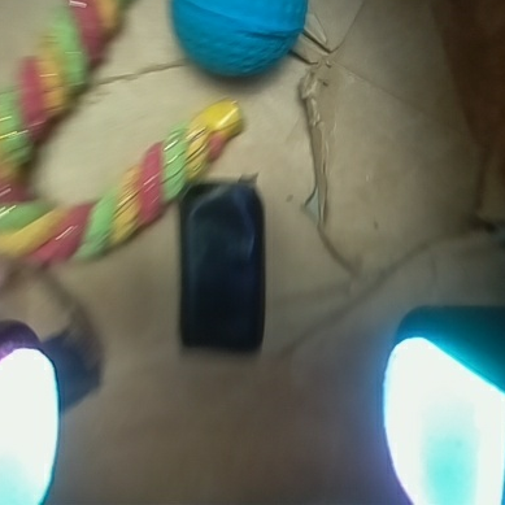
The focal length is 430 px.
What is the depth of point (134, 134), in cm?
14.5
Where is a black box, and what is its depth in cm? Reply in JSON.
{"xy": [223, 266], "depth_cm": 11.4}
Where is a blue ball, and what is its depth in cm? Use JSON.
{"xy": [239, 4], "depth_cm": 11.3}
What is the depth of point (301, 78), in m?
0.144
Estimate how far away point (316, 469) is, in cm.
15.9
